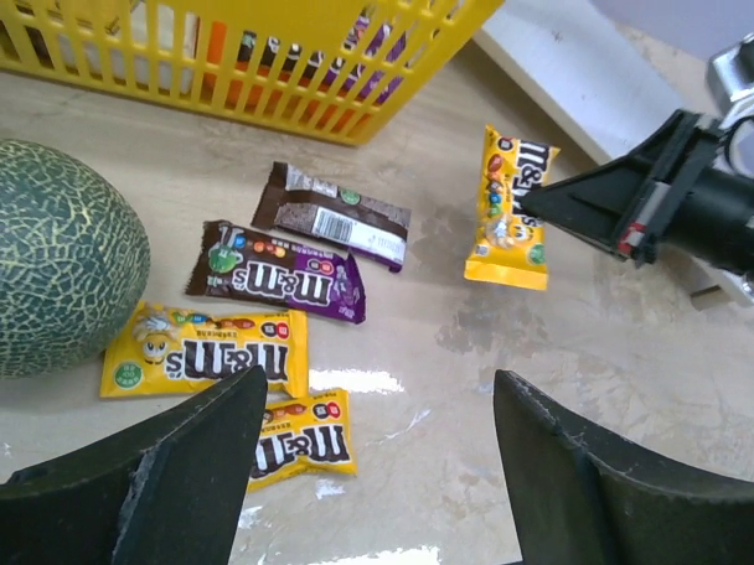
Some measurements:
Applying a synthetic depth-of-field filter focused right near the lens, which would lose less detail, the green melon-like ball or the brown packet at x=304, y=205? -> the green melon-like ball
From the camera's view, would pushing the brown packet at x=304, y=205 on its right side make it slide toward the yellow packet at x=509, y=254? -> no
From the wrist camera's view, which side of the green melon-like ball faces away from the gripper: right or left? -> left
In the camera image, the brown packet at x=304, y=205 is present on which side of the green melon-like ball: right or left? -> right
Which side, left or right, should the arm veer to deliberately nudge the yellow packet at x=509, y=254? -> right
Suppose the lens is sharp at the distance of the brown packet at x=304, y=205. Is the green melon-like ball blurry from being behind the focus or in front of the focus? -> in front of the focus
